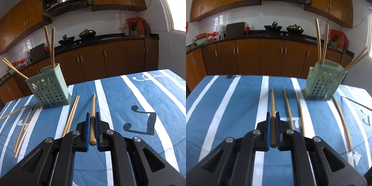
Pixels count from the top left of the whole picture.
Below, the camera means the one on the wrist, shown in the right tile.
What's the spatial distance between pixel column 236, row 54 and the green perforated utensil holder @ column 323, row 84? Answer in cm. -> Approximately 134.9cm.
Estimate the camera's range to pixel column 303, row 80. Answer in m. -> It's 0.408m away.
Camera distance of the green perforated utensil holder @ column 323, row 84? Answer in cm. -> Its depth is about 26.1cm.
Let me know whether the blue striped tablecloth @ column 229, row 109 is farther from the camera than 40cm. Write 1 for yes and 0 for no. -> 0
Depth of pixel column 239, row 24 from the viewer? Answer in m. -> The depth is 1.195m.
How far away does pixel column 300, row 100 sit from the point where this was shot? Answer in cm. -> Roughly 29.2cm from the viewpoint.
